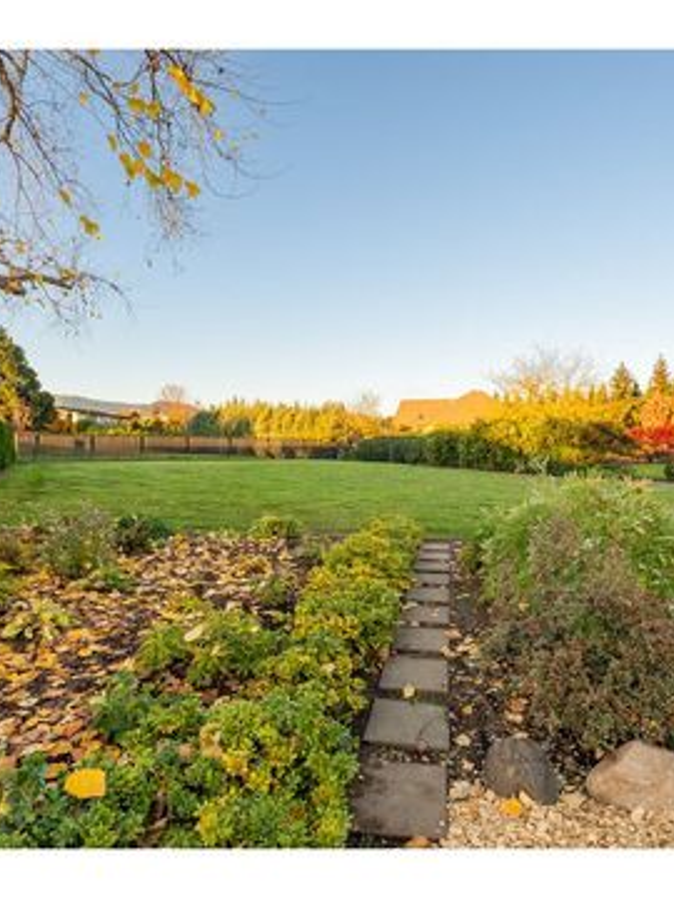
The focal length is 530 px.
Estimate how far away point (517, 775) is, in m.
1.841
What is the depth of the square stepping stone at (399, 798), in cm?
173.1
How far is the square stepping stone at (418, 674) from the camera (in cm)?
260.9
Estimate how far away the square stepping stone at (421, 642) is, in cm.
304.9
